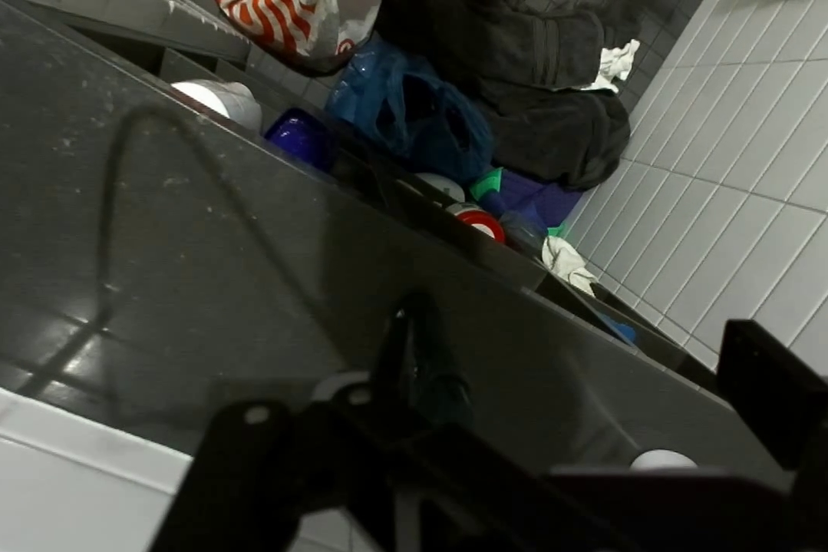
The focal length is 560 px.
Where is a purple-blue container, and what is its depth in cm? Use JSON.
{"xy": [300, 135], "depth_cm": 59.2}
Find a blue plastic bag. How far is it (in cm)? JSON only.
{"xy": [392, 98], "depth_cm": 88.6}
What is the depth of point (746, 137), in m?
0.95
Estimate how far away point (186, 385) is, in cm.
36.8
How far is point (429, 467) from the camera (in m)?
0.09
